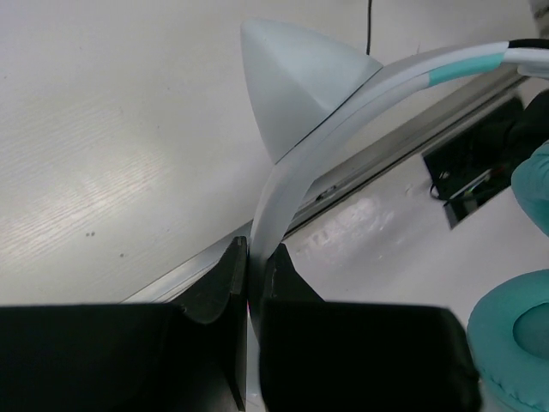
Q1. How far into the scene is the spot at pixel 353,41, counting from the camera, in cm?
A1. 43.9

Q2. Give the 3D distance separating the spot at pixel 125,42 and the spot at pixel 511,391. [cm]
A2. 43.4

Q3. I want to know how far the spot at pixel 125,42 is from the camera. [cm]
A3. 36.5

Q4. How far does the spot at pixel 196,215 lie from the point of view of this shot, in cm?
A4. 39.9

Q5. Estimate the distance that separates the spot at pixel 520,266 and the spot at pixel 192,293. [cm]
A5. 62.2

